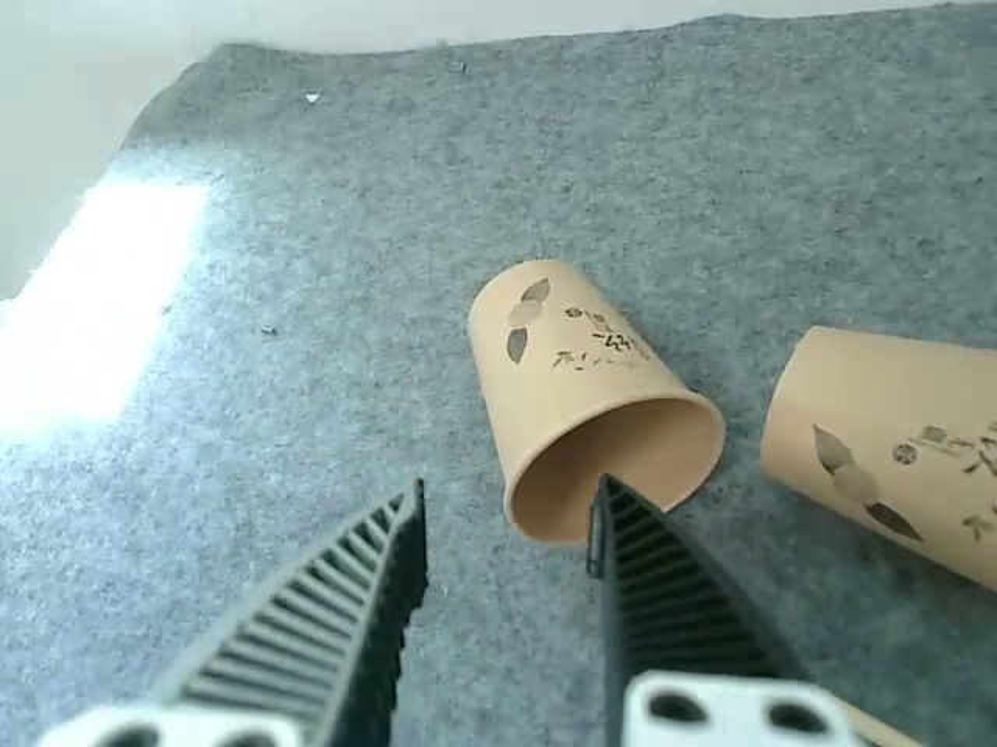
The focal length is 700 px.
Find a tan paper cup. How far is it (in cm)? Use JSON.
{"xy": [584, 391], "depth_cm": 20.3}
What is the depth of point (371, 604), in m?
0.093
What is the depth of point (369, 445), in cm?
29.6
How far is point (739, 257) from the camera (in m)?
0.296
